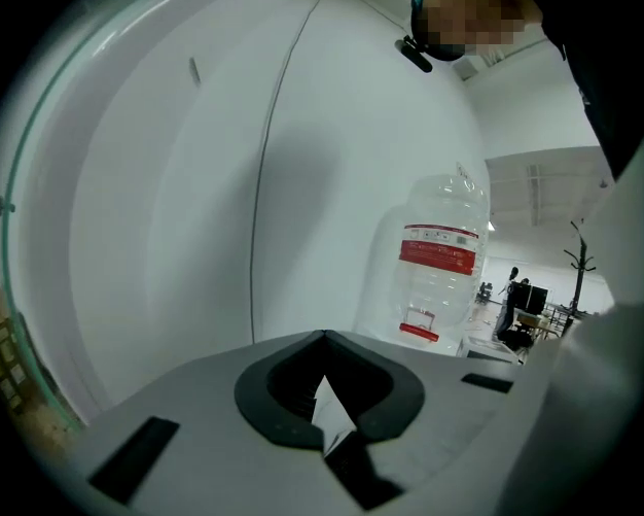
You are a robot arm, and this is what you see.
How far does the surface at (348, 141) lie from the point of view of this shot?
403 mm
Find any container. Give the pixel, then the depth in millimetres.
(438, 268), 317 mm
Give the depth of the surface at (418, 255) relative to the camera.
354 mm
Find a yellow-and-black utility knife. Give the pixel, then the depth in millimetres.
I'd need a view that shows the yellow-and-black utility knife, and this one doesn't.
